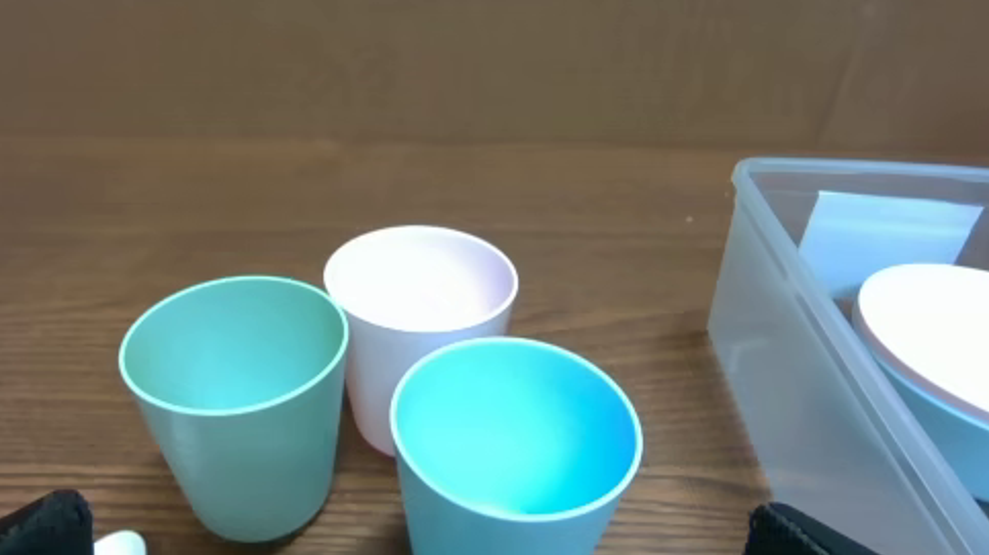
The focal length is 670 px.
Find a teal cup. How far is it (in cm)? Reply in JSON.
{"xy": [232, 351], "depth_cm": 27.5}
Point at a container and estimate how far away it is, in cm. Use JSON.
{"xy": [838, 218], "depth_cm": 33.2}
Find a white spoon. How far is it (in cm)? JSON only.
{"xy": [119, 547], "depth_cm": 25.1}
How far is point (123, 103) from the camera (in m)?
0.564
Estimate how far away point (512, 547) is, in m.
0.187
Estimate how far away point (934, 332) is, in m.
0.287
